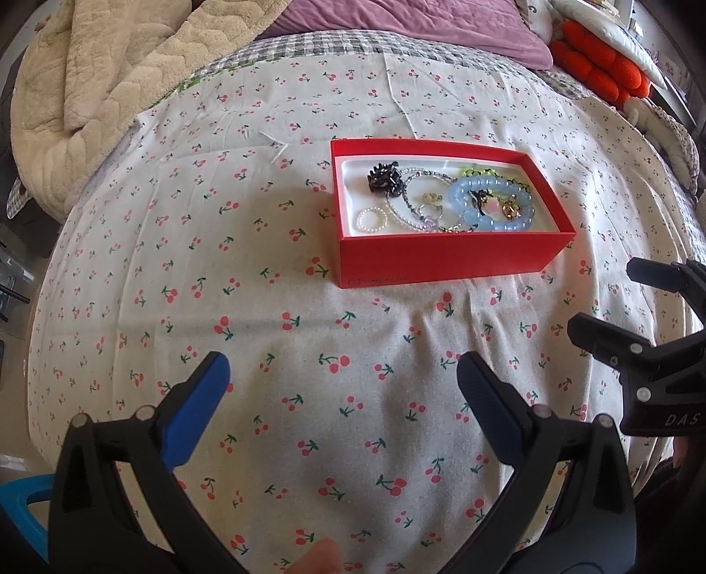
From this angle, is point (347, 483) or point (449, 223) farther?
point (449, 223)

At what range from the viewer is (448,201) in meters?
0.177

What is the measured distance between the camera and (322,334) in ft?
0.553

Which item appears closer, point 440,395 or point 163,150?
point 440,395

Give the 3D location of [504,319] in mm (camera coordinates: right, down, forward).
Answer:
(121, 30, 175)

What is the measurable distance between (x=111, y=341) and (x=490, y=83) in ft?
1.951

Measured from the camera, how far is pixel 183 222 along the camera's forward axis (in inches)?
8.44

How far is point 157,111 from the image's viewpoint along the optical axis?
0.306 m

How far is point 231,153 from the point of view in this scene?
250 mm

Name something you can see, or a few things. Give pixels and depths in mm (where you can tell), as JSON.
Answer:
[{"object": "red box", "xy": [445, 261], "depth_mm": 164}, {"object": "black hair clip", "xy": [383, 179], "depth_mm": 170}, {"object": "small pearl ring", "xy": [372, 220]}, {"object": "blue bead bracelet", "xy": [494, 225]}]

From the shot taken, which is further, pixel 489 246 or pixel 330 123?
pixel 330 123

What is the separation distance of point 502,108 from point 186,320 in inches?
19.21

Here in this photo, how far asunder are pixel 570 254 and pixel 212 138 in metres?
0.391

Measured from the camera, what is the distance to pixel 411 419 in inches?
5.72

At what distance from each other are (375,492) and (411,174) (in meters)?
0.215

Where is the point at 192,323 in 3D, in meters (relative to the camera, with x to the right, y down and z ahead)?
(-0.105, 0.032, 0.170)

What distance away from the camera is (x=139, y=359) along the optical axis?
161 millimetres

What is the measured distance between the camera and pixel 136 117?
0.961 ft
